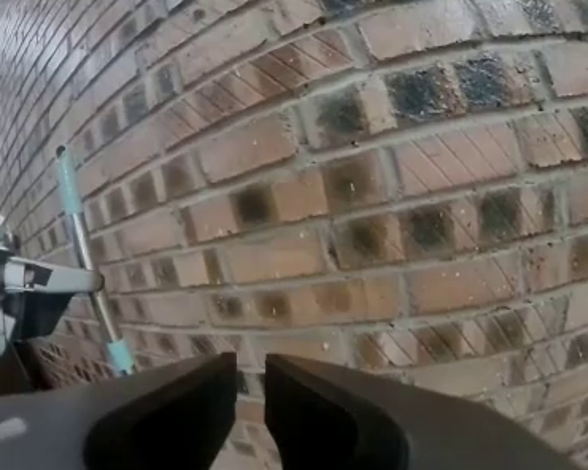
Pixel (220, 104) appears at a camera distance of 23.3 centimetres.
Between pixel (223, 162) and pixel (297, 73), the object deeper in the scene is pixel (223, 162).
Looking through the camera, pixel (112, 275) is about 34.2 centimetres away.
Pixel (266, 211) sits 24.7 centimetres from the camera.
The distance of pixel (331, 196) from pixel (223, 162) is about 12.0 centimetres.
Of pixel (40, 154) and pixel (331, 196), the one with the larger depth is pixel (40, 154).
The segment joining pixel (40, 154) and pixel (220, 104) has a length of 50.9 centimetres.
